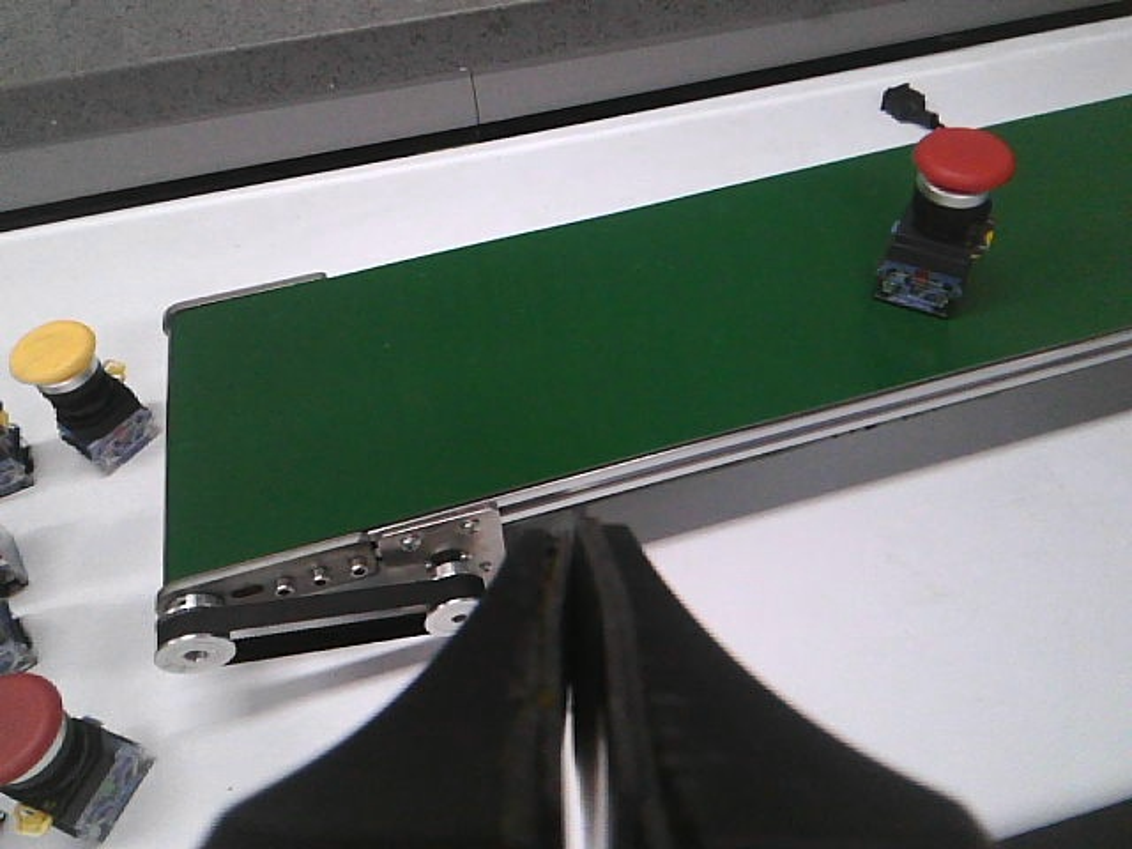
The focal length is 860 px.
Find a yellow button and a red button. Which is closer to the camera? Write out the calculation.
Yellow button: at (57, 352), depth ≈ 39.9 cm
Red button: at (964, 160), depth ≈ 34.4 cm
Compare the depths: 34.4 < 39.9
Answer: red button
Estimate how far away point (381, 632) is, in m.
0.349
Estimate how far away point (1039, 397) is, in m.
0.408
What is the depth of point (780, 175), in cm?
46.0
